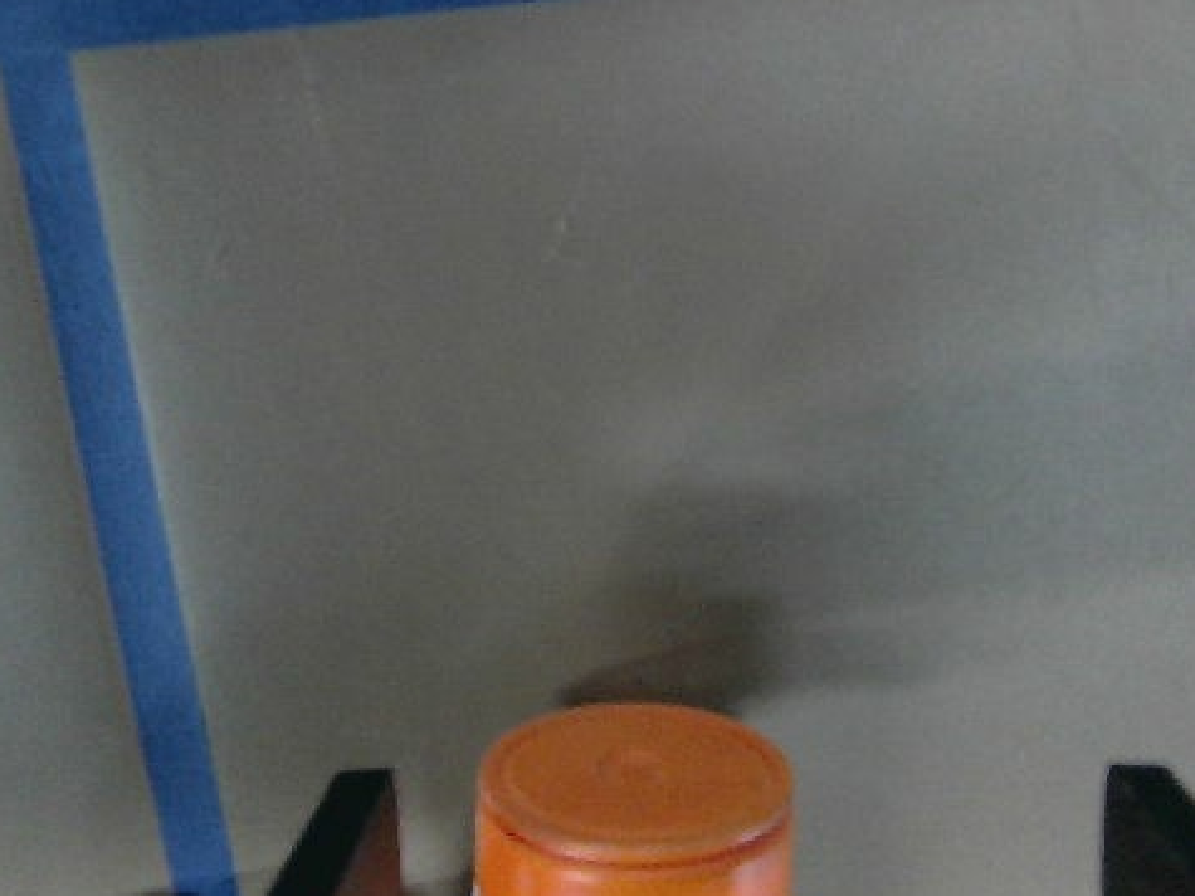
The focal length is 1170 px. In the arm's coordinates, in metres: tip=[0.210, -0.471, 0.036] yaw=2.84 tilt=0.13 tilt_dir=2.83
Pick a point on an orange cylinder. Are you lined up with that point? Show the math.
Orange cylinder: pixel (630, 816)
Going straight down, the gripper lands at: (727, 713)
Gap right in the image ≈ -0.017 m
Gap up in the image ≈ -0.004 m
Image right, in the arm's axes = (cos(yaw), sin(yaw)) = (cos(2.84), sin(2.84)) = (-0.955, 0.297)
Image up, in the arm's axes = (-sin(yaw), cos(yaw)) = (-0.297, -0.955)
Move = gap right * image right + gap up * image up = -0.017 * (-0.955, 0.297) + (-0.004) * (-0.297, -0.955) = (0.017, -0.001) m
Goal = tip + move = (0.210, -0.471) + (0.017, -0.001) = (0.227, -0.472) m
Distance to move = sqrt(0.017^2 + (-0.001)^2) = 0.017 m
Lined up (within 0.02 m)? 0.017 < 0.02, so yes
